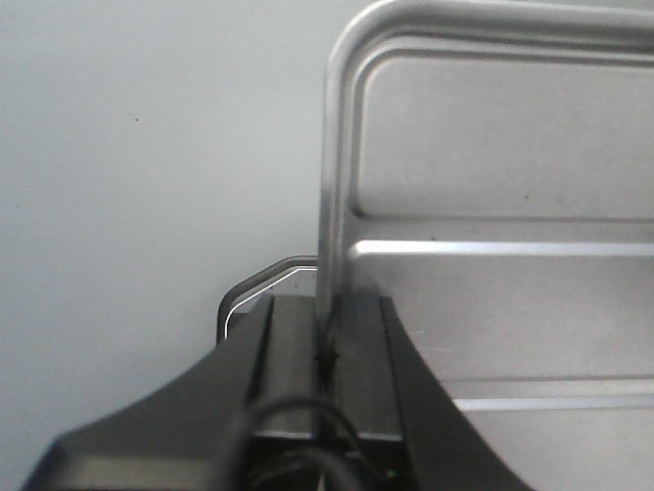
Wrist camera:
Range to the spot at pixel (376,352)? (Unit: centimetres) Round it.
about 9 centimetres

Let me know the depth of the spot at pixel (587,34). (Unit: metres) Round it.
about 0.11 metres

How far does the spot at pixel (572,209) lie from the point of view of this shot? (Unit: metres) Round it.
about 0.13 metres

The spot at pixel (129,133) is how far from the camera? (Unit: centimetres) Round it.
about 91 centimetres

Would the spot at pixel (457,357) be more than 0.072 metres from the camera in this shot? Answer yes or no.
yes

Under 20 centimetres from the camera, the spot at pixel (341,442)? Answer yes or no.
yes

